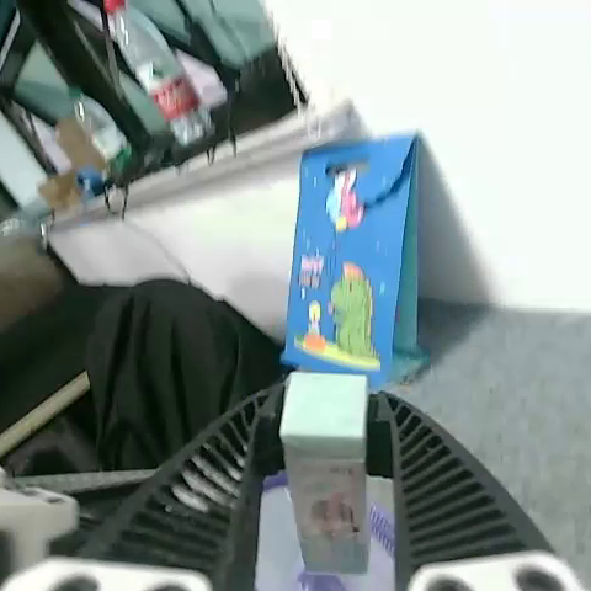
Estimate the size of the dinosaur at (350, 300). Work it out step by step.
Real size ≈ 10.2 cm
Edge pixels: (348, 263), (355, 354)
Size in the image = √((355 − 348)² + (354 − 263)²) = 91 px
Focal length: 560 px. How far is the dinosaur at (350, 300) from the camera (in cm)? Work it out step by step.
Depth = focal length × real size / size in the image = 560 × 10.2 / 91 = 62.8 cm
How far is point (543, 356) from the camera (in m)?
0.486
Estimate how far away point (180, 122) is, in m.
0.895
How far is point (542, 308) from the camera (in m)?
0.575
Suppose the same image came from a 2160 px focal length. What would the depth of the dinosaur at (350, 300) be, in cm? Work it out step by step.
Depth = focal length × real size / size in the image = 2160 × 10.2 / 91 = 242.1 cm
